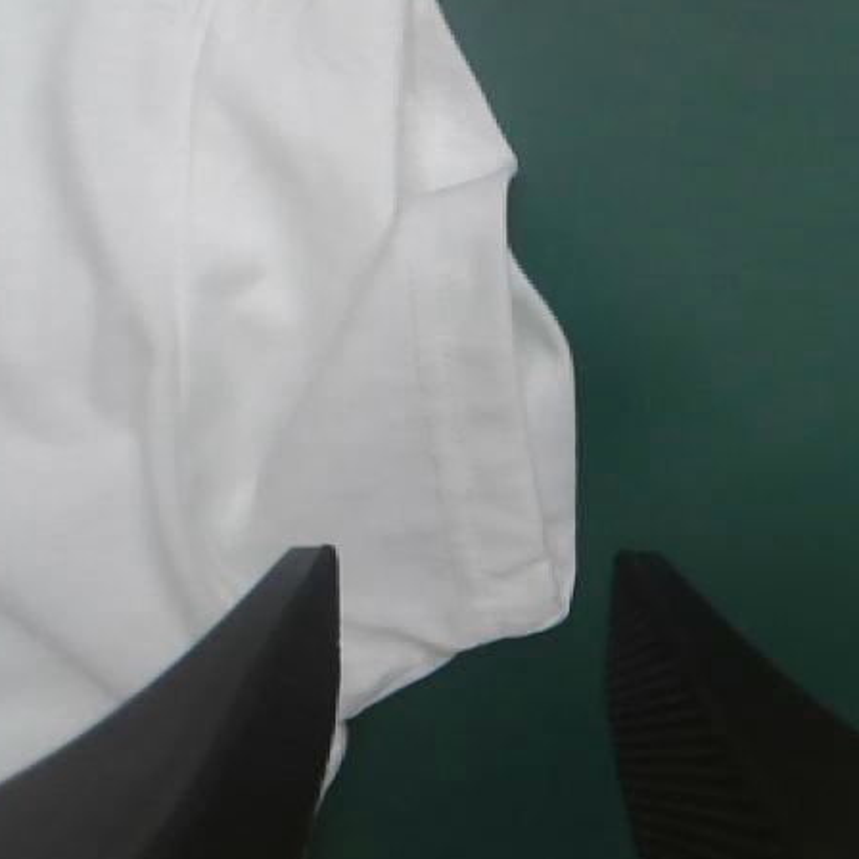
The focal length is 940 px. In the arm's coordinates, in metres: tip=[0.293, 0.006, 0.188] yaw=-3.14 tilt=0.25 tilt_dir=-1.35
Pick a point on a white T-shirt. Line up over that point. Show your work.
White T-shirt: pixel (200, 317)
Going straight down, the gripper lands at: (493, 447)
Offset right in the picture ≈ -0.072 m
Offset up in the picture ≈ 0.030 m
Picture right, in the arm's axes = (cos(yaw), sin(yaw)) = (cos(-3.14), sin(-3.14)) = (-1.000, -0.002)
Picture up, in the arm's axes = (-sin(yaw), cos(yaw)) = (0.002, -1.000)
Move = offset right · picture right + offset up · picture up = -0.072 · (-1.000, -0.002) + 0.030 · (0.002, -1.000) = (0.072, -0.030) m
New position = tip + move = (0.293, 0.006) + (0.072, -0.030) = (0.365, -0.024) m
Length of the move = √(0.072² + (-0.030)²) = 0.078 m
Already lined up (within 0.02 m)? 0.078 ≥ 0.02, so no
